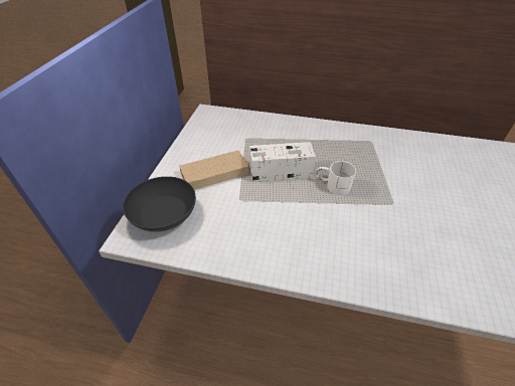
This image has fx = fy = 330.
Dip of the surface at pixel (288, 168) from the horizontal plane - 90°
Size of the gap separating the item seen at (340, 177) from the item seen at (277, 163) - 0.016 metres
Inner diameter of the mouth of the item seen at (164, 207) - 0.194 metres
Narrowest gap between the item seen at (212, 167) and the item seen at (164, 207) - 0.015 metres
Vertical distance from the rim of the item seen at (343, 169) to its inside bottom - 0.071 metres
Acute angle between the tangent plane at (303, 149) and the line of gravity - 90°
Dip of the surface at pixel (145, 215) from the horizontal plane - 2°
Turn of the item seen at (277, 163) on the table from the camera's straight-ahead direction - 84°
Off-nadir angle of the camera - 45°
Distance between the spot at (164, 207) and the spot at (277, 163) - 0.362 metres
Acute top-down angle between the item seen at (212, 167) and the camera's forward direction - 67°
